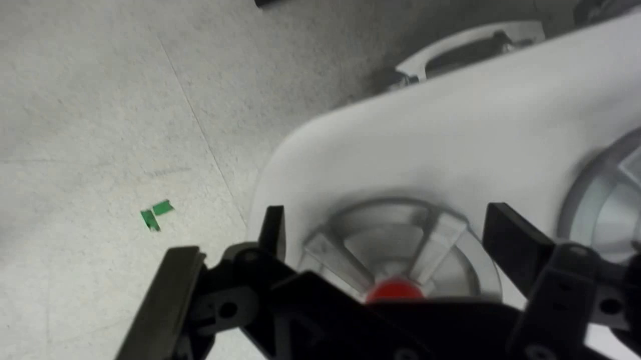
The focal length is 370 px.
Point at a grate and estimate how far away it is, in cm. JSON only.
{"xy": [383, 212], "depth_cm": 22.4}
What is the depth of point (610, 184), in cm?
20.3
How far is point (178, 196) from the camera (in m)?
0.751
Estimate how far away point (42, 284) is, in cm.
84.0
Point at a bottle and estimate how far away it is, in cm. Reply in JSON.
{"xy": [395, 290], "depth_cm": 21.8}
